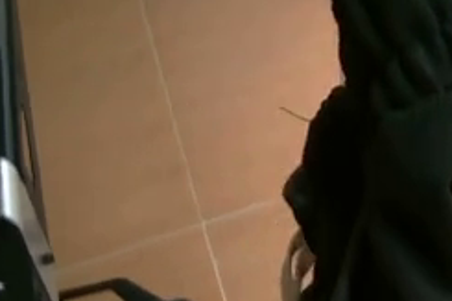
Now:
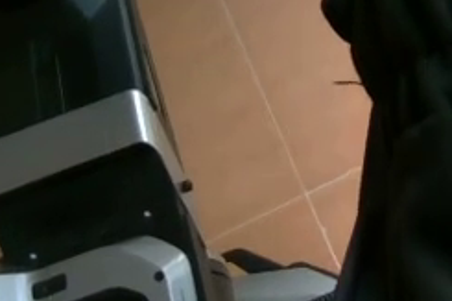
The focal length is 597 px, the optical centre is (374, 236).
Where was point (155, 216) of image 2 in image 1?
[8, 289]
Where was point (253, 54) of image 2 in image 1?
[169, 73]
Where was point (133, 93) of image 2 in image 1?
[1, 162]
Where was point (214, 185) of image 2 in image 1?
[108, 203]
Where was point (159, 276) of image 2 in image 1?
out of view
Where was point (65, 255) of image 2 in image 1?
out of view
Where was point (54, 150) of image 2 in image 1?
out of view
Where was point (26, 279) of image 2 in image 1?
out of view
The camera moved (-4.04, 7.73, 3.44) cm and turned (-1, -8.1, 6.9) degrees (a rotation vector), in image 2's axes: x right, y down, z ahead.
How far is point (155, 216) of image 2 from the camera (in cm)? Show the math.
In image 1: (8, 289)
Lens distortion: too large to triangulate
Depth by eye ≈ 45.0 cm
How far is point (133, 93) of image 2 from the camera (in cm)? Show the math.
In image 1: (1, 162)
Lens distortion: too large to triangulate
Depth by eye ≈ 45.7 cm
